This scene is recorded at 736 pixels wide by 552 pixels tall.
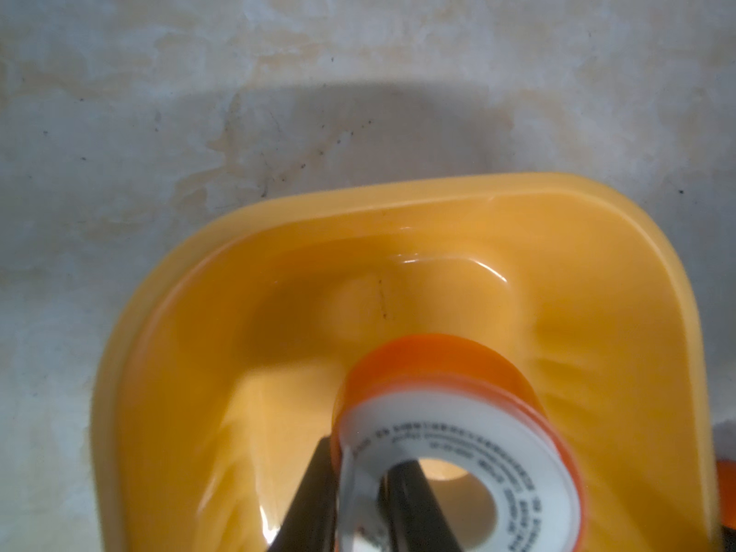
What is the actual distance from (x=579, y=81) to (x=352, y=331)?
0.560 ft

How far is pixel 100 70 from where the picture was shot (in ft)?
0.420

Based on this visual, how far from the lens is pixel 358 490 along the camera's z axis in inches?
3.03

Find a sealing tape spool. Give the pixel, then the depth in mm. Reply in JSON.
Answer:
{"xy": [466, 430], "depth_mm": 72}

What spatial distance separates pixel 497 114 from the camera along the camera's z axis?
0.155 meters

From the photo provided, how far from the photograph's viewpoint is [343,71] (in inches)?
5.64

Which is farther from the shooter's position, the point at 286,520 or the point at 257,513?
the point at 257,513

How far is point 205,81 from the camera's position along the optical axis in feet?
0.440

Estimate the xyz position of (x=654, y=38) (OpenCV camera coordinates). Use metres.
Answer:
(0.159, -0.123, 0.171)

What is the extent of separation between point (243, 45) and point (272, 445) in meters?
0.169

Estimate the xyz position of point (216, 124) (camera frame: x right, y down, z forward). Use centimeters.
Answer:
(-6.6, -6.2, 13.5)

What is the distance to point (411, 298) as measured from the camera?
5.75 inches

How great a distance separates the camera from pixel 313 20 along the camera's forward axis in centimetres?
14.1

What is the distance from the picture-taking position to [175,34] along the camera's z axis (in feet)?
0.434

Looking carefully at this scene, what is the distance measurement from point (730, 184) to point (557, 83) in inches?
4.79

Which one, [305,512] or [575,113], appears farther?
[575,113]

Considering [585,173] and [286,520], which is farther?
[585,173]

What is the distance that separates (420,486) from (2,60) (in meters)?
0.207
